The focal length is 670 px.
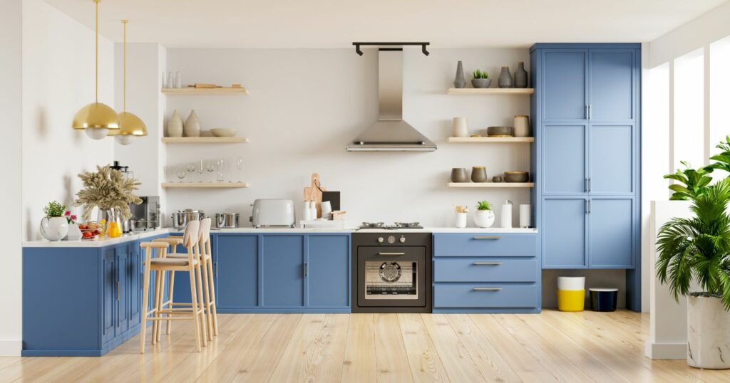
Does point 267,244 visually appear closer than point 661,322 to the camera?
No

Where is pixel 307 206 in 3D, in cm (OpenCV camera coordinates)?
(-57, 14, 667)

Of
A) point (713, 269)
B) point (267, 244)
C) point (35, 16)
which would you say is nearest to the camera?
point (713, 269)

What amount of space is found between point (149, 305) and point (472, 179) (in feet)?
10.8

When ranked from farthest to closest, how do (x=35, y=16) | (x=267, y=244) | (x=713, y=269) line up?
(x=267, y=244) > (x=35, y=16) > (x=713, y=269)

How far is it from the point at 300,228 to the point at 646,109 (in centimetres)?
358

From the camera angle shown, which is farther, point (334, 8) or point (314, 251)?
point (314, 251)

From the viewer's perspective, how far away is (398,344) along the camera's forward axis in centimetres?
509

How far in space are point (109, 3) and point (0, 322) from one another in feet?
8.12

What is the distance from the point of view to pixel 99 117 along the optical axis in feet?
16.4

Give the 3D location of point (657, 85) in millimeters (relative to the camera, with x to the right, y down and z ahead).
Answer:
(2901, -1050, 6672)

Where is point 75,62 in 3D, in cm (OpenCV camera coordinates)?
(-239, -107, 557)

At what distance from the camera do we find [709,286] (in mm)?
4207

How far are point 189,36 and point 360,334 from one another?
126 inches

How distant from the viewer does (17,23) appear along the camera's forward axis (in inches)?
186

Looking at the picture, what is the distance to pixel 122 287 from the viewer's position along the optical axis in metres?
5.16

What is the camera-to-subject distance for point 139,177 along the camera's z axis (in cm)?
661

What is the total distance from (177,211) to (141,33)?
1708mm

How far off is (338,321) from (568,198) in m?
2.54

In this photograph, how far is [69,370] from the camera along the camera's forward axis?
170 inches

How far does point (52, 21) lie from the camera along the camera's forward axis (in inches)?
205

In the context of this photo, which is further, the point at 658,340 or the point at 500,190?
the point at 500,190

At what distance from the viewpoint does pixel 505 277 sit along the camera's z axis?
6.38 metres
